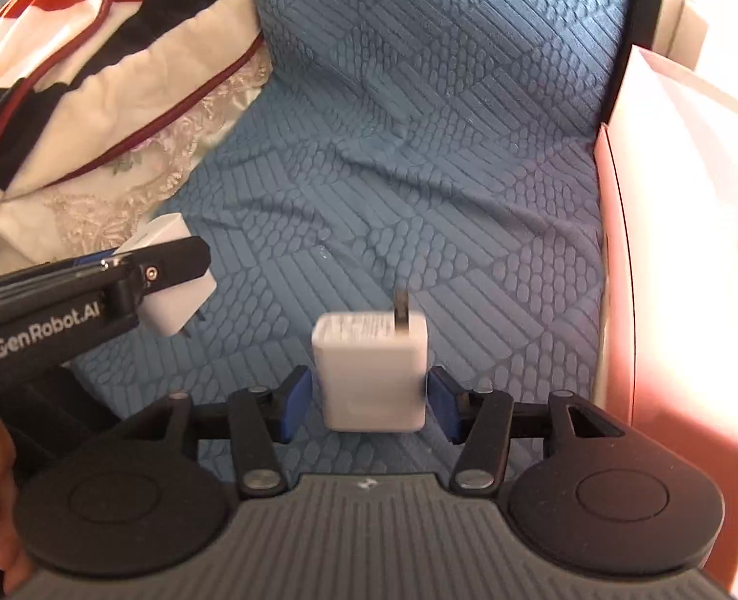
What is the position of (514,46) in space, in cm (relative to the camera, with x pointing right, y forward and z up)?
(12.8, 24.0, 21.9)

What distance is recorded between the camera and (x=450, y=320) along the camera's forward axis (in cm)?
21.5

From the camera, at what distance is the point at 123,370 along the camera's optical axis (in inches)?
8.42

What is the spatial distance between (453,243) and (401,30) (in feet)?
0.700

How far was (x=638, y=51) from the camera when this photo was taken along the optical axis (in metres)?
0.164

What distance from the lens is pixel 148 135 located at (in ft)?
0.804

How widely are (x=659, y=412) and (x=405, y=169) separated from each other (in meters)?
0.239

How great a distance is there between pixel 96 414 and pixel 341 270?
0.209 meters

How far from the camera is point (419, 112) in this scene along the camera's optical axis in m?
0.308

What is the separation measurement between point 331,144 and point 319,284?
138 millimetres

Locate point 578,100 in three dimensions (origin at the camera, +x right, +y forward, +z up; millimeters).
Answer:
(189, 249, 177)

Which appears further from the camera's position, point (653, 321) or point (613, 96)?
point (613, 96)

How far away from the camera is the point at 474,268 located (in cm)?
23.1

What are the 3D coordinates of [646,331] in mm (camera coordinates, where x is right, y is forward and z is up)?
(147, 151, -18)

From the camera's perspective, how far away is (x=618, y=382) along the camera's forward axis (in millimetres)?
165

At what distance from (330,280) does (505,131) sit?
21.3 cm

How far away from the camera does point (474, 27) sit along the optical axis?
0.785ft

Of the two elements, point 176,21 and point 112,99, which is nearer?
point 112,99

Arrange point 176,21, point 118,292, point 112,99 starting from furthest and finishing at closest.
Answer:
point 176,21 > point 112,99 > point 118,292

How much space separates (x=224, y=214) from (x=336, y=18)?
223 millimetres

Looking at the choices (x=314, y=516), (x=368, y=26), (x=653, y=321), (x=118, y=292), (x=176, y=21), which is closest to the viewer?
(x=314, y=516)

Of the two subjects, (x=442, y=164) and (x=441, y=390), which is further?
(x=442, y=164)

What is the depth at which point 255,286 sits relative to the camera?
0.239 metres
